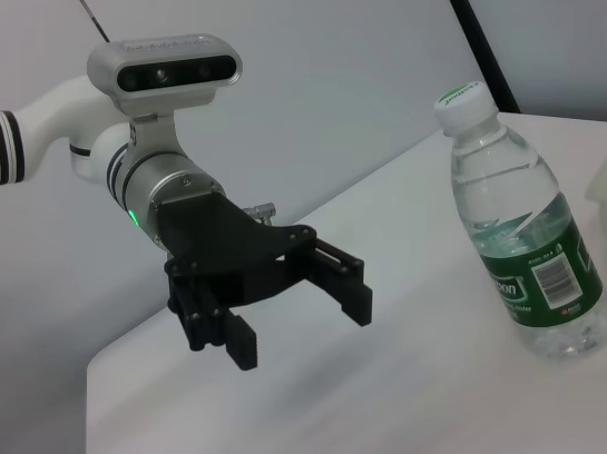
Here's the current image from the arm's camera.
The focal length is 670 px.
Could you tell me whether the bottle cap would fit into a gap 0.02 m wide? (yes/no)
No
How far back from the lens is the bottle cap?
0.374 m
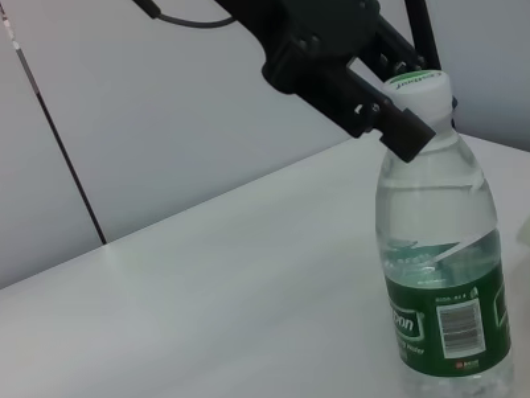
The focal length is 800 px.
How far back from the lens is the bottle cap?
0.369 m
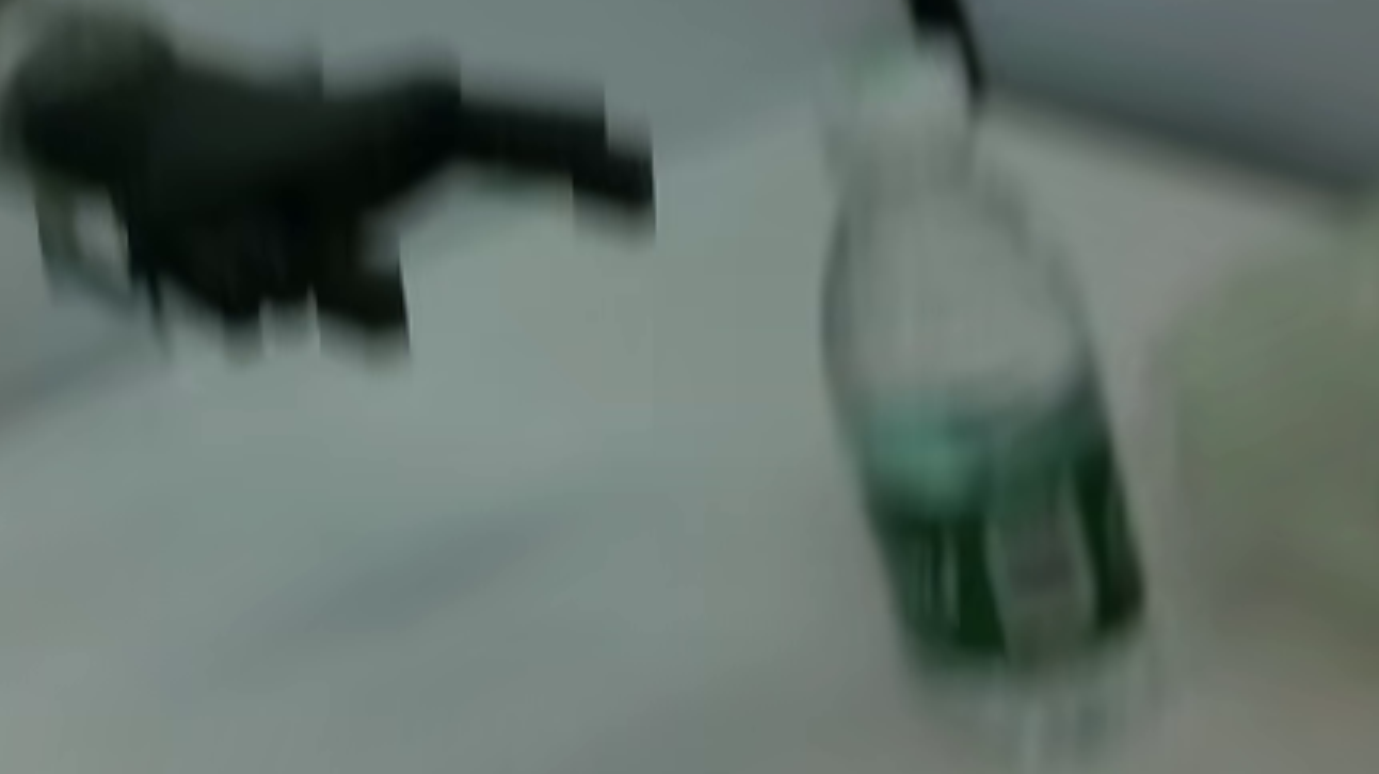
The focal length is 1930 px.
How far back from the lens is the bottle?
0.419 m
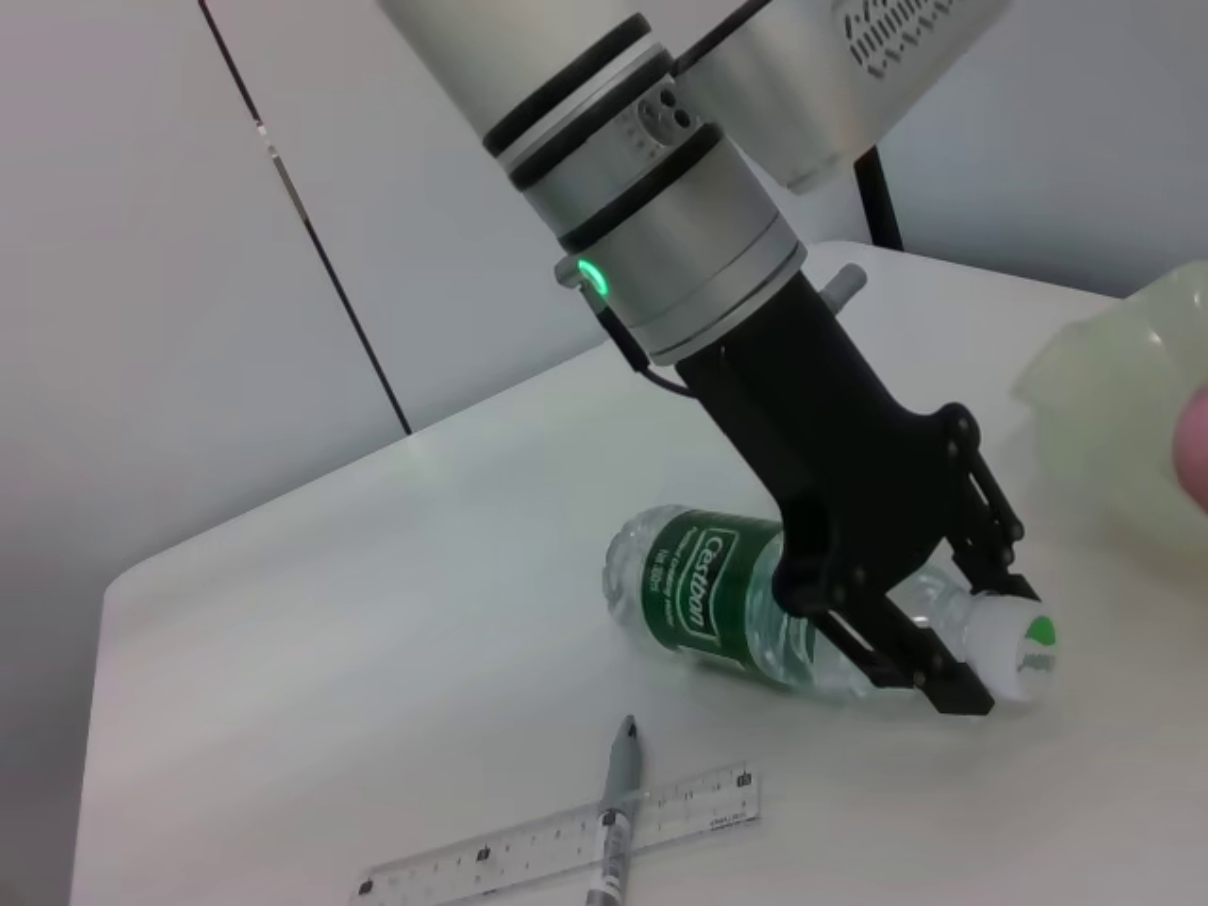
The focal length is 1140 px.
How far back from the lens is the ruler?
0.401 m
